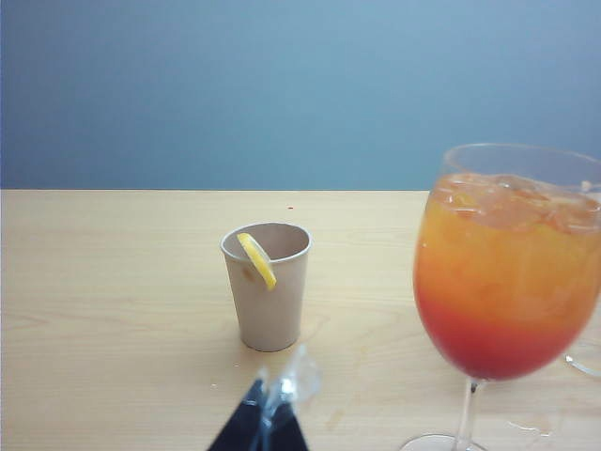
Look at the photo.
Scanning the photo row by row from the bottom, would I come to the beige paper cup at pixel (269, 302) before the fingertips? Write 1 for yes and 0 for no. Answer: 0.
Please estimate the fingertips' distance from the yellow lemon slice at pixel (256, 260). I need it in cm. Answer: Something like 20.9 cm.
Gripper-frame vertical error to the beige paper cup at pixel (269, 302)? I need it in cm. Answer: For the arm to point straight at the beige paper cup at pixel (269, 302), its up/down shift in the gripper frame is 13.7 cm down.
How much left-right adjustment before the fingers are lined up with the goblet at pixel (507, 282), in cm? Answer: Just about 8.3 cm to the right.
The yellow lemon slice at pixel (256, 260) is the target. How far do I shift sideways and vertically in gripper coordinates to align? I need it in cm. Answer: The gripper should go 2.9 cm to the left and 8.8 cm down.
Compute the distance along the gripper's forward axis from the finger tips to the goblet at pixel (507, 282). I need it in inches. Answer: 2.6 in along the approach axis.
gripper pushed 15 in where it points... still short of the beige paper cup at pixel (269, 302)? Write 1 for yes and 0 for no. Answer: 0
